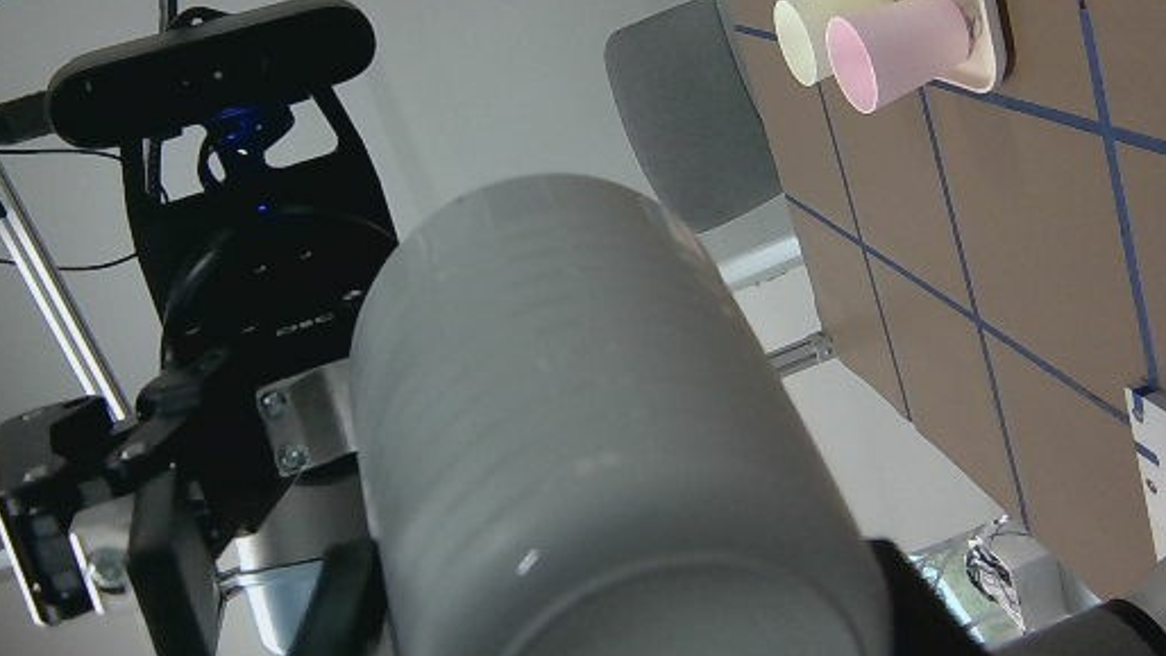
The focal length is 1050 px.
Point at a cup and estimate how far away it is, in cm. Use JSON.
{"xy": [885, 51], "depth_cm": 75.6}
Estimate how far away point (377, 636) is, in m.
0.14
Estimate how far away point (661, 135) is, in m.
2.00
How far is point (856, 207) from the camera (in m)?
1.16
